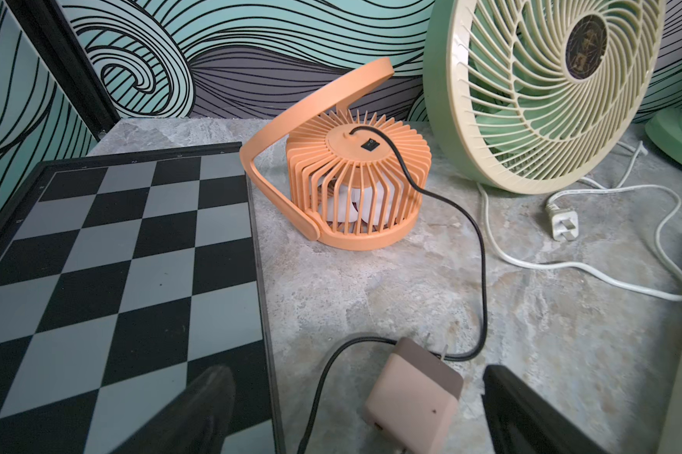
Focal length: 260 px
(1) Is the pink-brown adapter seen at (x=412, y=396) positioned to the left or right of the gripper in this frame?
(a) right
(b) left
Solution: (a) right
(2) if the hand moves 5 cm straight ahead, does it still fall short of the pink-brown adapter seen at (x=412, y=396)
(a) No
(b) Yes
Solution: (a) No
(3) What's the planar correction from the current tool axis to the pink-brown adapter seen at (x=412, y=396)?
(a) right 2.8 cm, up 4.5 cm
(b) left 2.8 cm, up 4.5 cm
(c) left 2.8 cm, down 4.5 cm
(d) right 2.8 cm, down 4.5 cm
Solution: (d) right 2.8 cm, down 4.5 cm
